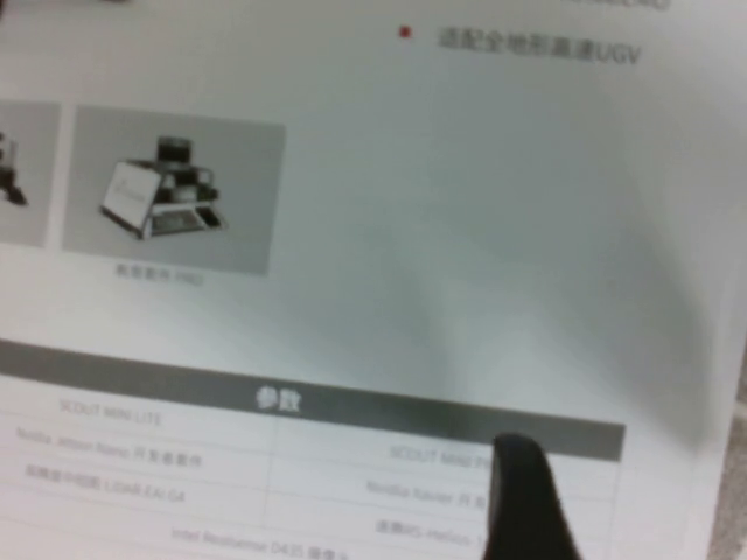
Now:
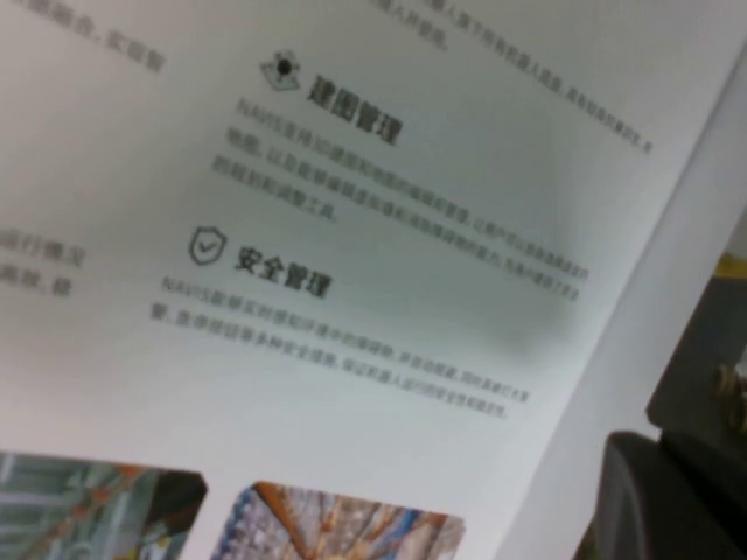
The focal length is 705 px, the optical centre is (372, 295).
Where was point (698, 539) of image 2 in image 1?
on the gripper
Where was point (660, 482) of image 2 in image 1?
on the gripper
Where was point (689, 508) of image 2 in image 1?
on the gripper
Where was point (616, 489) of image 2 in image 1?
on the gripper
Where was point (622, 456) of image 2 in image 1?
on the gripper
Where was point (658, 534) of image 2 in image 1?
on the gripper
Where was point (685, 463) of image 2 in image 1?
on the gripper
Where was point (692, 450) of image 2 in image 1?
on the gripper
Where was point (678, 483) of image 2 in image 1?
on the gripper
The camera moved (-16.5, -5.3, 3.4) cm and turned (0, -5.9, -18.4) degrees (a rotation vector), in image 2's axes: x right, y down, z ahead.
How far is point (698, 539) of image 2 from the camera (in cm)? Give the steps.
Match in image 1: it moves with the camera, so can't triangulate
Depth by eye ≈ 8.3 cm
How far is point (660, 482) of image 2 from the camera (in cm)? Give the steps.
Match in image 1: it moves with the camera, so can't triangulate
Depth by eye ≈ 9.6 cm
